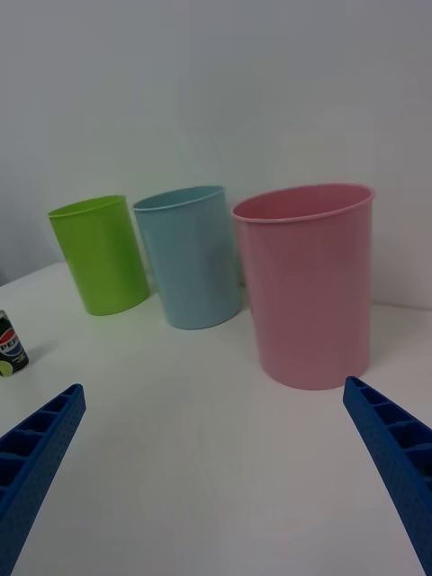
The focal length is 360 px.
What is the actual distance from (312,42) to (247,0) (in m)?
0.106

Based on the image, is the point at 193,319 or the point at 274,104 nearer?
the point at 274,104

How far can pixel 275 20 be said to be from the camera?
0.446 meters

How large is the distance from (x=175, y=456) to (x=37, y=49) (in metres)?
0.828

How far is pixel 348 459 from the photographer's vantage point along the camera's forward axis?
1.122 feet

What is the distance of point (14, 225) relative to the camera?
117.4 cm

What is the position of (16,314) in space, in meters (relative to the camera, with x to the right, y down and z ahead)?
(-0.452, 0.055, 0.812)

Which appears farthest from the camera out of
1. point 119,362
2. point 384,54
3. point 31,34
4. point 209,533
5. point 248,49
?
point 31,34

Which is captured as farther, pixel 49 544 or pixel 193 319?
pixel 193 319

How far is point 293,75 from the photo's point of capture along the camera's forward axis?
468mm

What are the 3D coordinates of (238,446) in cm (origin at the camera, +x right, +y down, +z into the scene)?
(2.9, 16.9, 38.2)

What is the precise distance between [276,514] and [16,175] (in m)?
1.088

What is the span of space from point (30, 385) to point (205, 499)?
357 mm

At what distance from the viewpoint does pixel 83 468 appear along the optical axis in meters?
0.396

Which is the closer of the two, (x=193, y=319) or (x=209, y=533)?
(x=209, y=533)

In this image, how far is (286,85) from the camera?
0.481m

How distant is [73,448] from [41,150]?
30.58 inches

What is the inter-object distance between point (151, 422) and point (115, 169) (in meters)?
0.558

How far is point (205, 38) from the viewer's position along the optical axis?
51.1 centimetres

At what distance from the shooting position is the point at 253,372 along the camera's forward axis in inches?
18.93

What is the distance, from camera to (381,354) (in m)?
0.460

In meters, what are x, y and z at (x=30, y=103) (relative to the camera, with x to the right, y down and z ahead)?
(-0.435, -0.449, 0.835)

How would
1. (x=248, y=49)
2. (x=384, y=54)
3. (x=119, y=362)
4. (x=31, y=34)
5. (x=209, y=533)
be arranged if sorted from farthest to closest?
1. (x=31, y=34)
2. (x=119, y=362)
3. (x=248, y=49)
4. (x=384, y=54)
5. (x=209, y=533)
